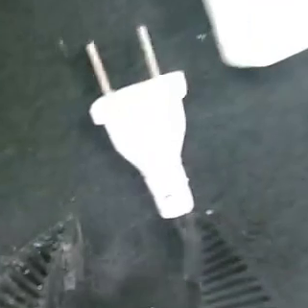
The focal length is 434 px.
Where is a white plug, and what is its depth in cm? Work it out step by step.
Pixel: (143, 124)
Opposite edges: (101, 125), (186, 120)
Apparent size = √((186 - 101)² + (125 - 120)²) = 85 px
True size ≈ 2.2 cm
Depth = focal length × true size / apparent size = 434 × 2.2 / 85 = 11.2 cm
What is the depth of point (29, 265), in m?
0.106
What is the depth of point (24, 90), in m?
0.115
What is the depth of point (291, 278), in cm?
14.6
